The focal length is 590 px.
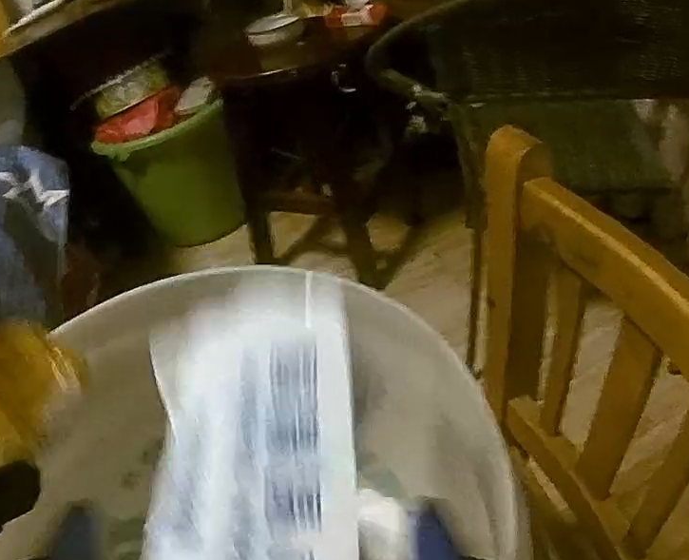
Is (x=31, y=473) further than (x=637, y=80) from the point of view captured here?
No

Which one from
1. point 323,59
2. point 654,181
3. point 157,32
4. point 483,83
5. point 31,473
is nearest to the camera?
point 31,473

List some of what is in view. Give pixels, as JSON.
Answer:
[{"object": "white alcohol wipes pack", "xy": [257, 500]}, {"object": "wooden chair", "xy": [637, 434]}]

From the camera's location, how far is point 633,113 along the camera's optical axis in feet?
2.68

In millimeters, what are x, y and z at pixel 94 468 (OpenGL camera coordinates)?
(-140, -105, -295)

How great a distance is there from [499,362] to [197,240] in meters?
1.03

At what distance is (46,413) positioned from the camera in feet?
0.64

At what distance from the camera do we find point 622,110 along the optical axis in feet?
2.70

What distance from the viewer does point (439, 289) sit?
3.566 feet

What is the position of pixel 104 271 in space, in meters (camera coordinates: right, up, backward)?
(-0.580, 0.030, -1.336)

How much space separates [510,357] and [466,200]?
908mm

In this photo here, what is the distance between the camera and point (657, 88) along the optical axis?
567mm

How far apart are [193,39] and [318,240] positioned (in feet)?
1.83

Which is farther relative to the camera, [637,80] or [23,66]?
[23,66]

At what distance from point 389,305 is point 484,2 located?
39.8cm

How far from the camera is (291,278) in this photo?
0.26m

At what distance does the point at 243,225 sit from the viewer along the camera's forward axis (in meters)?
1.36

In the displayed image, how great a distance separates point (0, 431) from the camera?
0.18m
